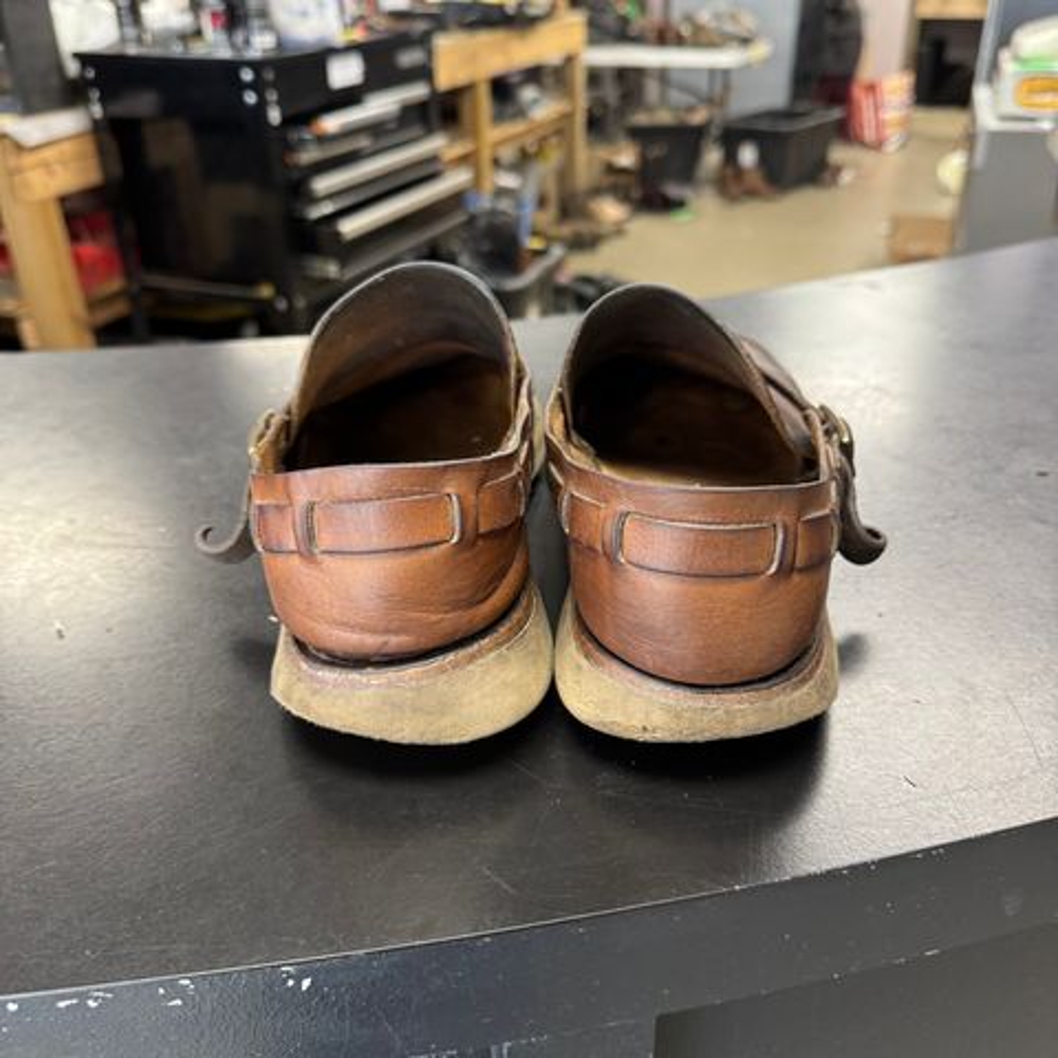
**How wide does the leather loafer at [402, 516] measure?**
10.5 cm

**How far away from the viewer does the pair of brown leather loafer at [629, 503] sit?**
52.1 cm

